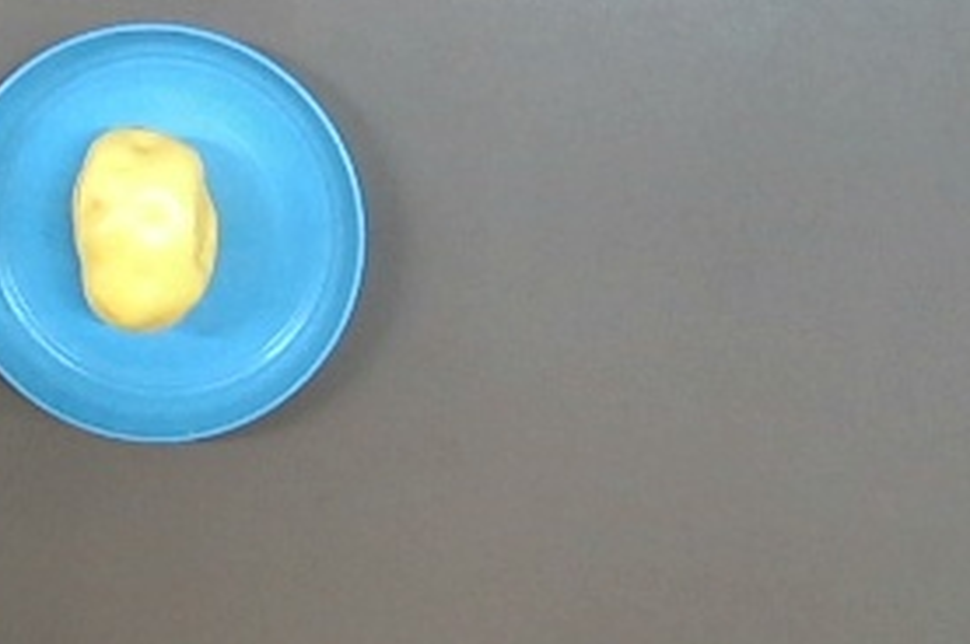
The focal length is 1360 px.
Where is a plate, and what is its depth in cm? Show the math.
Pixel: (204, 376)
Opposite edges: (154, 26), (154, 439)
Size in pixels = 439 − 26 = 413 px
Physical size ≈ 19.8 cm
Depth = focal length × physical size ÷ size in pixels = 1360 × 19.8 ÷ 413 = 65.2 cm
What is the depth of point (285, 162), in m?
0.646
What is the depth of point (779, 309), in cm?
65.8
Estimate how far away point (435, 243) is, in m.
0.657
